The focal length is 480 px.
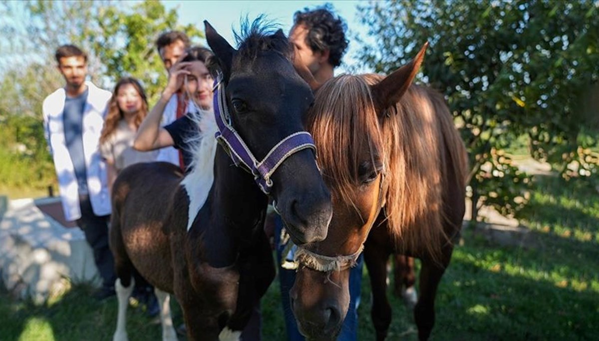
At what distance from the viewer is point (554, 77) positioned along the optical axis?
4.48 metres

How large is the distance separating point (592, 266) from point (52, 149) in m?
6.00

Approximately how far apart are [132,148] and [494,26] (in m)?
4.14

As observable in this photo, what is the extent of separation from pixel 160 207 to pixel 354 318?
4.39 ft

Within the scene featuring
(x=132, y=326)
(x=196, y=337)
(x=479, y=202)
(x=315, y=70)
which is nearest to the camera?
(x=196, y=337)

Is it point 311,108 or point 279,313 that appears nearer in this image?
point 311,108

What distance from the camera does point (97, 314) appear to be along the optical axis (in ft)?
13.8

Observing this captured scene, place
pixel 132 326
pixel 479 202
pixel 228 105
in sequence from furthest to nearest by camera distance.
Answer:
pixel 479 202, pixel 132 326, pixel 228 105

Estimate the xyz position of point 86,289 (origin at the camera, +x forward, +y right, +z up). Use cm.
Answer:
(472, -212, -118)

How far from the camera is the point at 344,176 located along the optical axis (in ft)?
6.08

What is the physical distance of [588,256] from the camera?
5914mm

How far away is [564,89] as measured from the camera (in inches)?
175

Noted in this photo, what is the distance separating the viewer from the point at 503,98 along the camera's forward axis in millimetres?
4957

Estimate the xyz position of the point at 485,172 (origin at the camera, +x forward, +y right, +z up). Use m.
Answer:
(6.01, 2.35, -0.03)

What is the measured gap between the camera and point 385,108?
2.07m

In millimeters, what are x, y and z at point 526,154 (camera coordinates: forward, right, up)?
(9719, 4640, 332)

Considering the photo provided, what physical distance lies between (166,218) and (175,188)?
0.84ft

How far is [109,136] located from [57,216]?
11.8 feet

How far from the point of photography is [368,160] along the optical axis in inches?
74.2

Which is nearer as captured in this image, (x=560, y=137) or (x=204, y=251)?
(x=204, y=251)

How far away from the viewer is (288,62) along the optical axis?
1865mm

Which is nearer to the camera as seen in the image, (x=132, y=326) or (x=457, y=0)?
(x=132, y=326)

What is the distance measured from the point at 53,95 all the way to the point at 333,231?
3.99m
